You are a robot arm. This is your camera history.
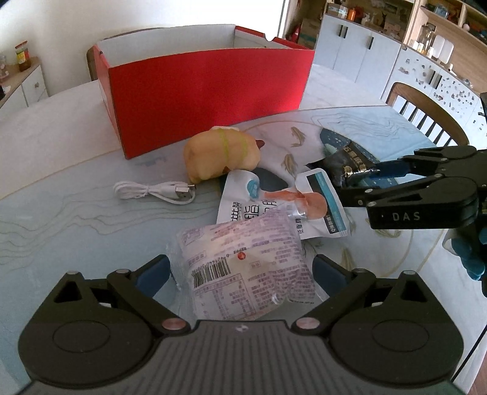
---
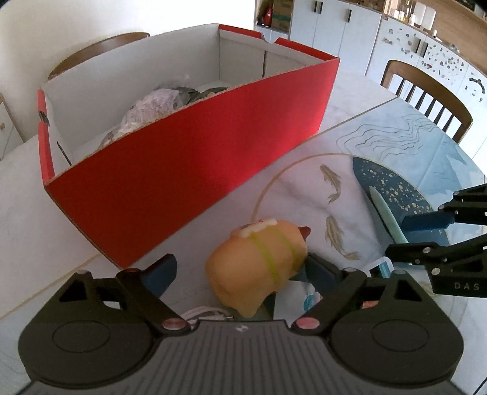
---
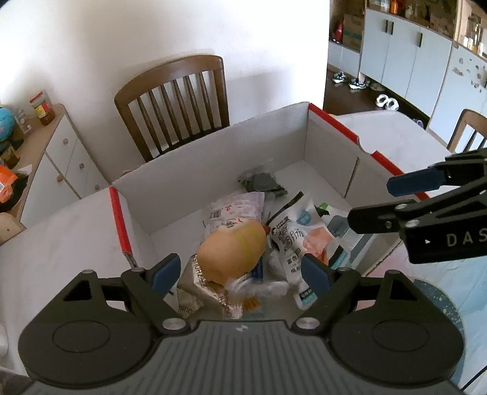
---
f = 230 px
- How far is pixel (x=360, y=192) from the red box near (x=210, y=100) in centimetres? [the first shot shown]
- 18.6cm.
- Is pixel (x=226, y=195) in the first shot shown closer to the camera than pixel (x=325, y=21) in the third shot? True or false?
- True.
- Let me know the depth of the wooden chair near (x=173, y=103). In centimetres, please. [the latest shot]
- 87.0cm.
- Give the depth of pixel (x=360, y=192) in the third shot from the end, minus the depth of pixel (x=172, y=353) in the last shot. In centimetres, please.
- 12.9cm.
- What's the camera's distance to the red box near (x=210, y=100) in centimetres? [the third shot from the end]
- 24.1cm.
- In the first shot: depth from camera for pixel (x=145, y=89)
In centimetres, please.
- 18.2cm.
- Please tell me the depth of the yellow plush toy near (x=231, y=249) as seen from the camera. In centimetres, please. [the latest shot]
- 18.4cm.
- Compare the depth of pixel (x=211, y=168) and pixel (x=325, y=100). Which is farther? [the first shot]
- Pixel (x=325, y=100).
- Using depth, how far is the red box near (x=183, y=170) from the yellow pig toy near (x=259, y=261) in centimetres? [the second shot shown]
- 7.4cm.
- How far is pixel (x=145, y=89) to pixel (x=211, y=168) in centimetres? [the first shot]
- 10.3cm.
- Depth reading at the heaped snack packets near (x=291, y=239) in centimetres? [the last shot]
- 22.7cm.
